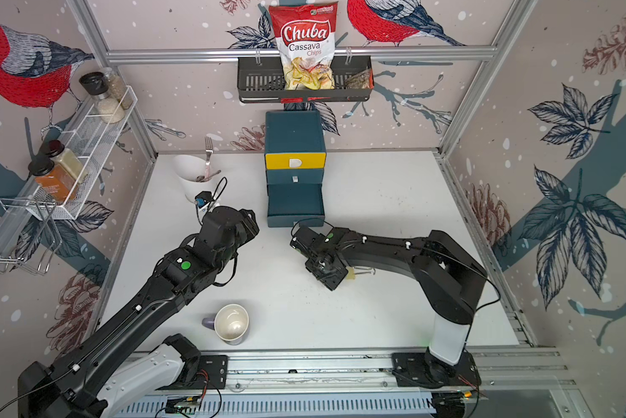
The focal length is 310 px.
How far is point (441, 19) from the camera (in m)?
0.901
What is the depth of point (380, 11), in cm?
88.5
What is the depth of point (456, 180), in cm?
118.8
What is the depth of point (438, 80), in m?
1.073
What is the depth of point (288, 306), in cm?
85.3
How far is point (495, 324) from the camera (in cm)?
81.6
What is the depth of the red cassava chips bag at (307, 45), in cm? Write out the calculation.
Endpoints: (278, 45), (336, 45)
Physical span ≈ 16.2 cm
Span in pixels = 336 - 278 = 58 px
Distance from the camera = focal length * physical span / span in pixels = 310 * 16.2 / 58 = 86.6 cm
